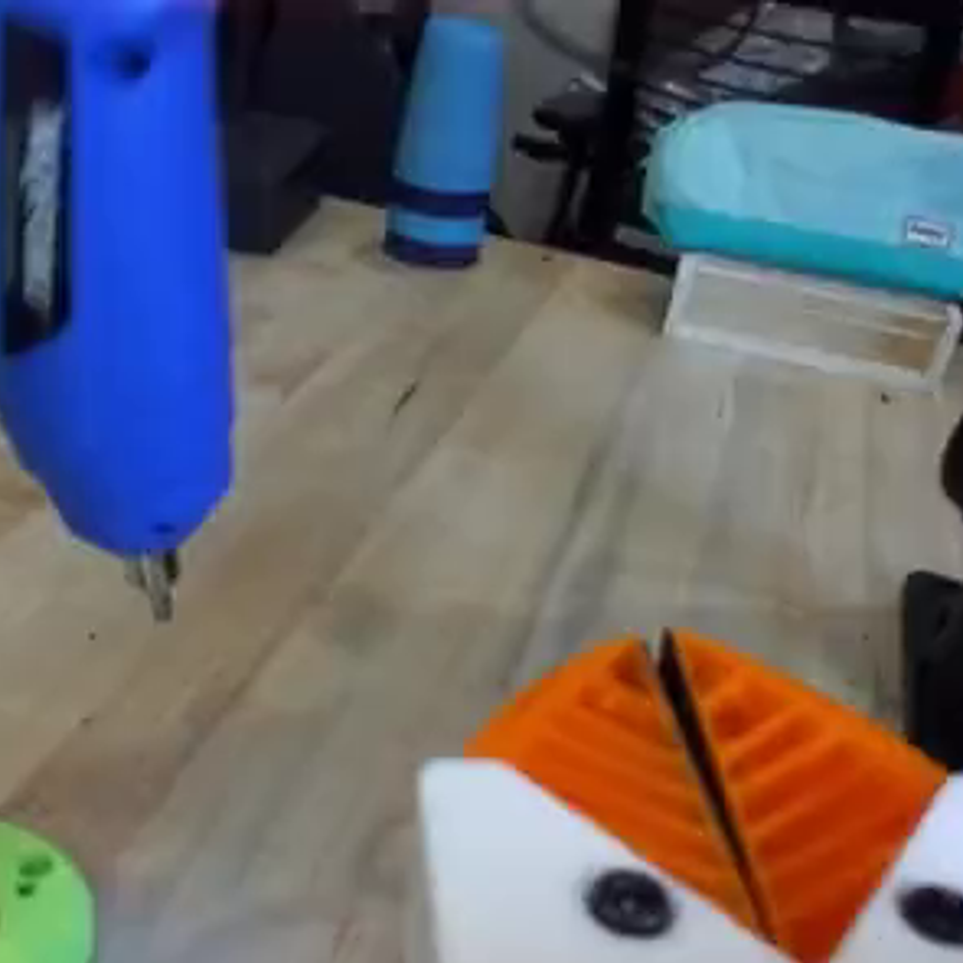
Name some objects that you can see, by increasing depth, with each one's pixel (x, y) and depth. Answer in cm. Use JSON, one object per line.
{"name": "clear plastic stand", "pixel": [896, 341], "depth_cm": 79.1}
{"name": "blue bottle", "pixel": [445, 155], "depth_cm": 85.1}

